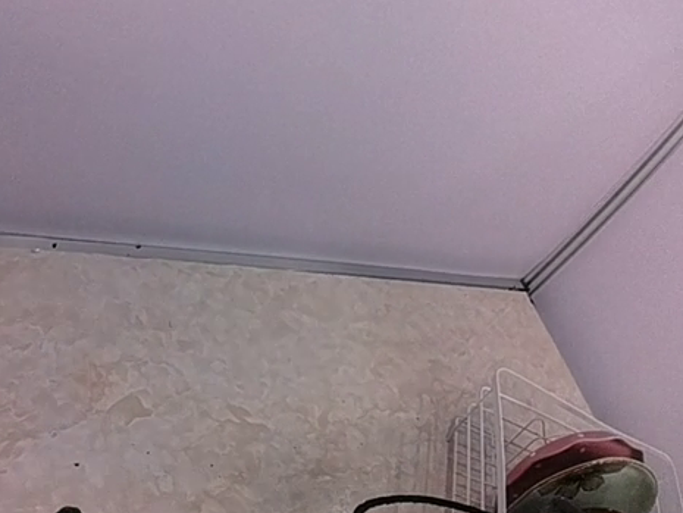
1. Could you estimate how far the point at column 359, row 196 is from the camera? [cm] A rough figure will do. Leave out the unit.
68
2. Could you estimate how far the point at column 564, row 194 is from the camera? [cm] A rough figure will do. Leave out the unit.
86
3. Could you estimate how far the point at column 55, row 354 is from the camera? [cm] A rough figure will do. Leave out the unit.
44
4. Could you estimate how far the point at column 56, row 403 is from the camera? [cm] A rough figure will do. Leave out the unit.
41
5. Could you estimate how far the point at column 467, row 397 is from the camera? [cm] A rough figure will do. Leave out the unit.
70
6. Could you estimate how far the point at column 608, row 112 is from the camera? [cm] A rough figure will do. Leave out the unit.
72
